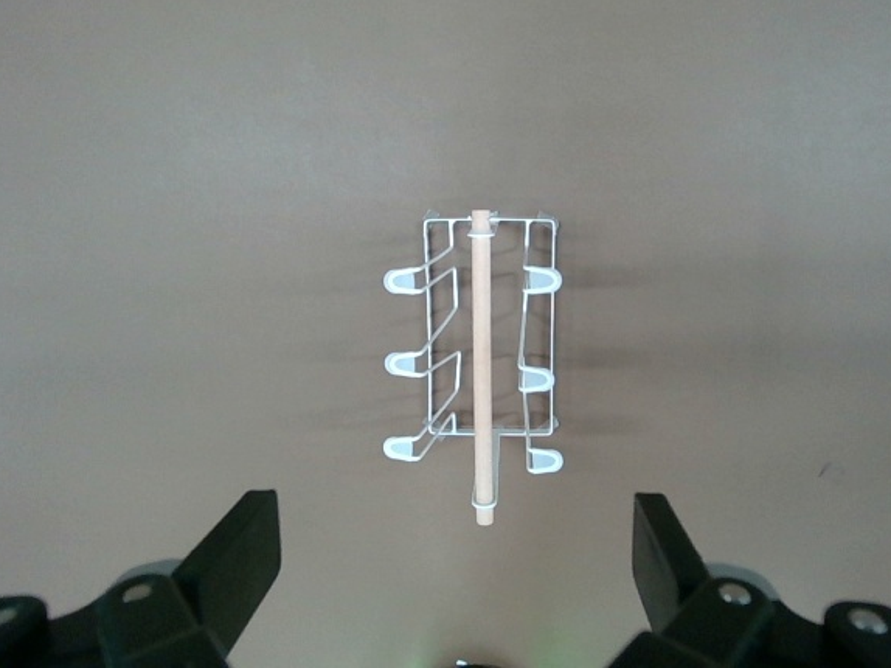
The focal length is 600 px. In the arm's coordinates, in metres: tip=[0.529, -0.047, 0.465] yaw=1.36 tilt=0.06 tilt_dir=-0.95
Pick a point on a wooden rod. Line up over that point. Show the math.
Wooden rod: pixel (480, 216)
Going straight down, the gripper lands at: (503, 301)
Gap right in the picture ≈ -0.010 m
Gap up in the picture ≈ 0.087 m
Picture right, in the arm's axes = (cos(yaw), sin(yaw)) = (cos(1.36), sin(1.36)) = (0.209, 0.978)
Picture up, in the arm's axes = (-sin(yaw), cos(yaw)) = (-0.978, 0.209)
Move = gap right × picture right + gap up × picture up = -0.010 × (0.209, 0.978) + 0.087 × (-0.978, 0.209) = (-0.087, 0.008) m
Goal = tip + move = (0.529, -0.047) + (-0.087, 0.008) = (0.442, -0.039) m
Length of the move = √((-0.087)² + 0.008²) = 0.087 m
Lined up to begin with (within 0.02 m)? 0.087 ≥ 0.02, so no
